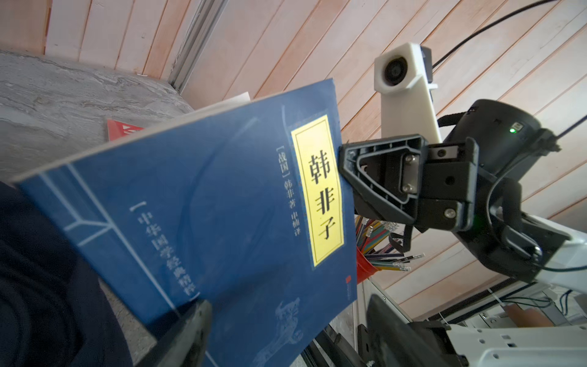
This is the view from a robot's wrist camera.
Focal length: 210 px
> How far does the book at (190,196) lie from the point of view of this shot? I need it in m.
0.081
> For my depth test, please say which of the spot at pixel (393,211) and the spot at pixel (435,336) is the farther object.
spot at pixel (435,336)
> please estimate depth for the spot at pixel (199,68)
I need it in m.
0.604
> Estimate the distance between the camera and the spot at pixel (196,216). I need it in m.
0.083
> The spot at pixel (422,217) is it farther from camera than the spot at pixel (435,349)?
no
